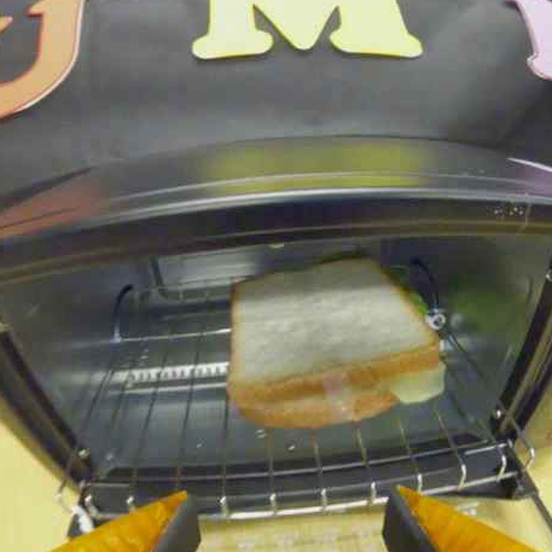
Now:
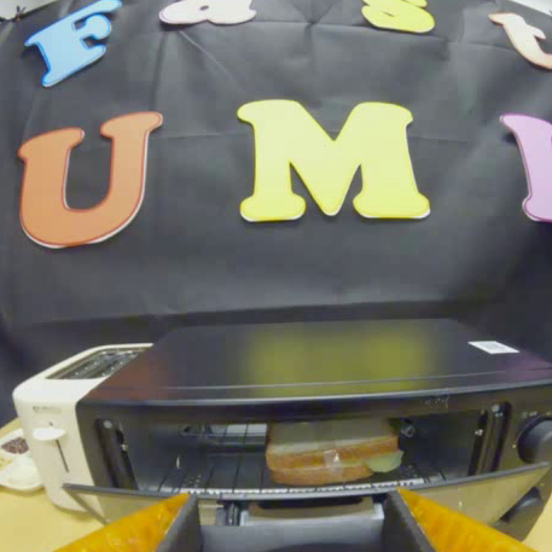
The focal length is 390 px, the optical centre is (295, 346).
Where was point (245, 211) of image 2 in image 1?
[199, 50]
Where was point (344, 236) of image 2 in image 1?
[320, 71]
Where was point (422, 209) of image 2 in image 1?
[413, 48]
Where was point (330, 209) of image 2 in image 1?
[302, 44]
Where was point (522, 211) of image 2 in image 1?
[527, 67]
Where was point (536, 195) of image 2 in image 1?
[543, 55]
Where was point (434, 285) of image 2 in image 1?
[429, 122]
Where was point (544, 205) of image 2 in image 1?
[551, 67]
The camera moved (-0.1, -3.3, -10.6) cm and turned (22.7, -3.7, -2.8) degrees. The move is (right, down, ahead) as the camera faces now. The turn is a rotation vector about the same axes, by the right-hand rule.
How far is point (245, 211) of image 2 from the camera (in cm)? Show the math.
Match in image 1: (199, 50)
Lens distortion: too large to triangulate
Depth by eye ≈ 65.7 cm
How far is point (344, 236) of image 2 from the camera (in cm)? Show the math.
Match in image 1: (320, 71)
Lens distortion: too large to triangulate
Depth by eye ≈ 67.7 cm
